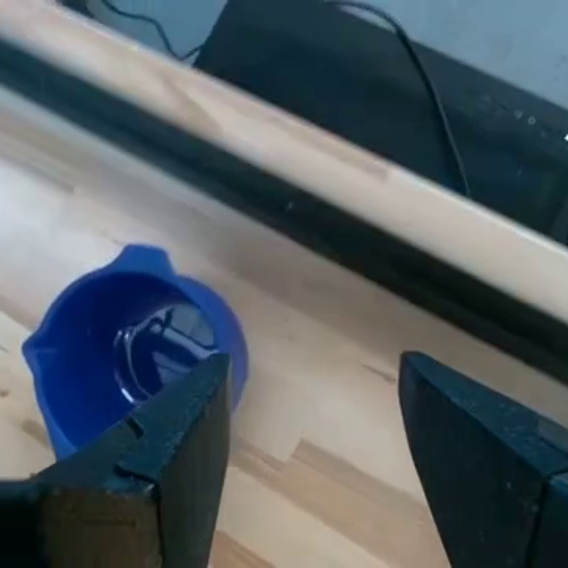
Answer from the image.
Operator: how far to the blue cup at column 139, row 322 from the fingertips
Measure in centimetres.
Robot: 12.7 cm
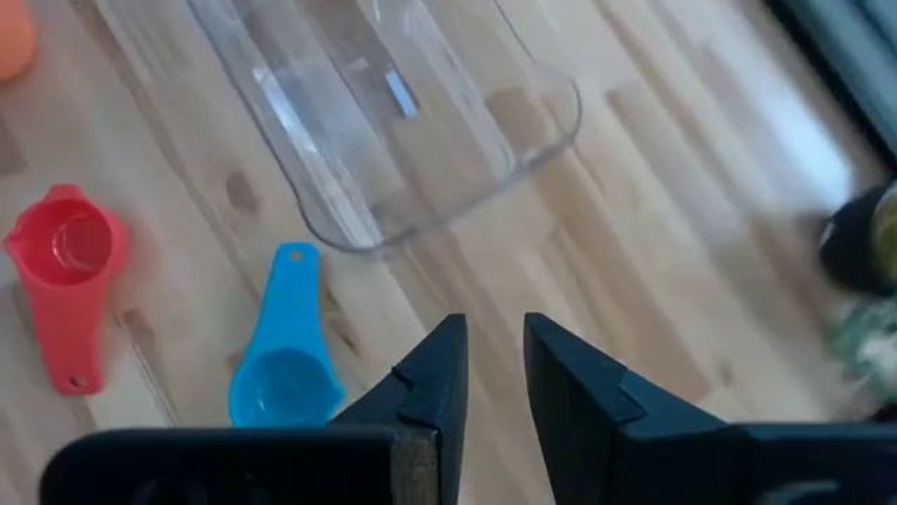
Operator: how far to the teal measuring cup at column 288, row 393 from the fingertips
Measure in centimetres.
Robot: 24.8 cm
